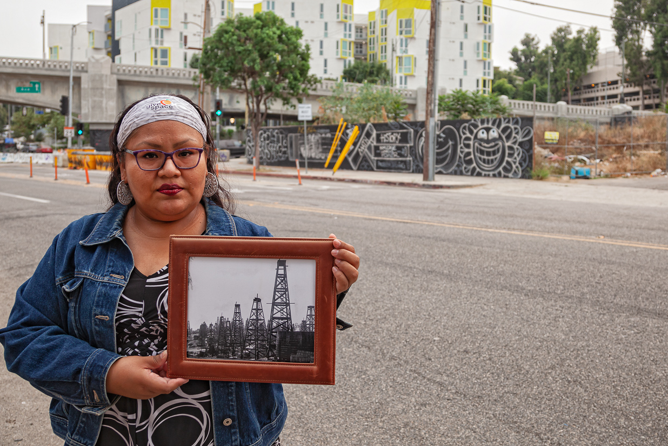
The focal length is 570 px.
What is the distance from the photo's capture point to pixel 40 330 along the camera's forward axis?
1.61 metres

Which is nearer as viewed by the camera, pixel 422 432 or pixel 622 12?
pixel 422 432

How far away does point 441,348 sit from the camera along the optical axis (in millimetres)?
4248

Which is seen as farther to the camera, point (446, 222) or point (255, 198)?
point (255, 198)

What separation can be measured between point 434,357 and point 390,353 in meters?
0.32

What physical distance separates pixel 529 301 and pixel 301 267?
4398mm

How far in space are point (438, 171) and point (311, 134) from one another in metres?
9.58

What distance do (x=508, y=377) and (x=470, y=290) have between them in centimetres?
204

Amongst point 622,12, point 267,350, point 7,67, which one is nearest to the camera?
point 267,350

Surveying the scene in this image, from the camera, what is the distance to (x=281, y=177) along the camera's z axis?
27058 millimetres

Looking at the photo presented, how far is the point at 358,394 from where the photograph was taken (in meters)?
3.54

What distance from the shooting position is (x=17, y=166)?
118 ft

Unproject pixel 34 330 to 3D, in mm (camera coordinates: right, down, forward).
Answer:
(-852, 304, 1615)

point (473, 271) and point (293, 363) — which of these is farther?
point (473, 271)

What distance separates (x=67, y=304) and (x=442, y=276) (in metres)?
5.05

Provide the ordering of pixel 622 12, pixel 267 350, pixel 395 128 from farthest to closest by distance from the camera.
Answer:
pixel 622 12 → pixel 395 128 → pixel 267 350

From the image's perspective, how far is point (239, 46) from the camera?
30279 mm

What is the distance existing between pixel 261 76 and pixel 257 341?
1240 inches

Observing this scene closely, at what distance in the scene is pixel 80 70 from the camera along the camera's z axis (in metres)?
42.3

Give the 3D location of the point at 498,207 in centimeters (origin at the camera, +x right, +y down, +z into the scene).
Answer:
(380, -37, 1331)

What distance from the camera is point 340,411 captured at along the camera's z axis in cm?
335

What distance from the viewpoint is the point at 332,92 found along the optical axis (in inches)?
1856

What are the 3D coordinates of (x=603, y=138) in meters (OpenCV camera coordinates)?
(12.89, -4.02, 27.42)
